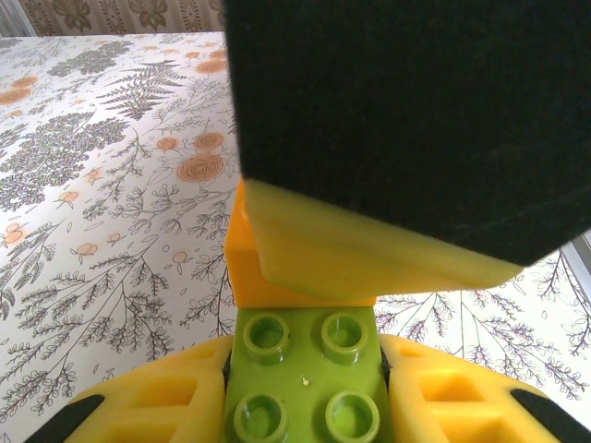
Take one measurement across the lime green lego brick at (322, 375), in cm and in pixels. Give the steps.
True size: about 3.0 cm
Endpoints: (230, 375), (382, 375)
Size in the image = 382 - 230 = 152 px
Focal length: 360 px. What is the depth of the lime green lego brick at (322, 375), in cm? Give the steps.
Depth = focal length * true size / size in the image = 360 * 3.0 / 152 = 7.1 cm
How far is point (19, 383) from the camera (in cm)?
18.0
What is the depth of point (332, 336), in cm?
7.6
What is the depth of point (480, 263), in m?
0.042
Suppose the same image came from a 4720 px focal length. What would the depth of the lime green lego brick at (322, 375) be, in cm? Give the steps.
Depth = focal length * true size / size in the image = 4720 * 3.0 / 152 = 93.2 cm
